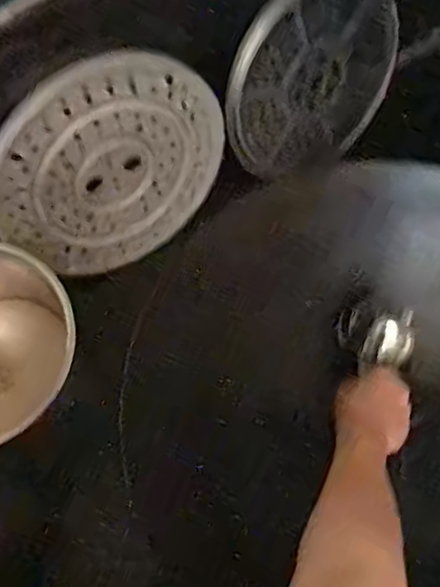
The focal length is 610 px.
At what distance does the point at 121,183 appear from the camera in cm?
57.0

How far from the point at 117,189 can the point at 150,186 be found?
3.6cm

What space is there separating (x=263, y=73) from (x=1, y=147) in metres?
0.249

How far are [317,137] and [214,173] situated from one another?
0.129 meters

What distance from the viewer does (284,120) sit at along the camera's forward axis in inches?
24.53

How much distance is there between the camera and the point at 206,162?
0.602 metres

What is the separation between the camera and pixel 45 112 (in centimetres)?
46.3

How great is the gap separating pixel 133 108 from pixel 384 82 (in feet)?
0.995

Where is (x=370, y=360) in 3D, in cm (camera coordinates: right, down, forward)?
(17.2, 7.6, 69.7)

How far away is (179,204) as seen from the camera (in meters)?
0.627

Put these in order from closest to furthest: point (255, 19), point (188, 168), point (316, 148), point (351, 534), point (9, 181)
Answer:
point (351, 534)
point (9, 181)
point (255, 19)
point (188, 168)
point (316, 148)

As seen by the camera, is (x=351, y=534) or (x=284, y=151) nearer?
(x=351, y=534)

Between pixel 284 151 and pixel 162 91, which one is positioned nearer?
pixel 162 91

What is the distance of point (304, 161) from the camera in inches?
26.58

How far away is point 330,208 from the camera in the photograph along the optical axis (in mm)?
736

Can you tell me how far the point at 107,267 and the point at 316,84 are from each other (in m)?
0.281

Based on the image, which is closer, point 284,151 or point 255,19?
point 255,19

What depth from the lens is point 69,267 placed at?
1.951 feet

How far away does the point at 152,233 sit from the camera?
0.635m

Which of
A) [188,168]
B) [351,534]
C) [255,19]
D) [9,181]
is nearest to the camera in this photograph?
[351,534]

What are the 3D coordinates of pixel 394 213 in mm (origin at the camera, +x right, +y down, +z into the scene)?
(202, -93, 713)

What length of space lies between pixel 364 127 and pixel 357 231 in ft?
0.391

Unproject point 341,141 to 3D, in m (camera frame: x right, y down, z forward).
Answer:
(0.136, -0.170, 0.688)
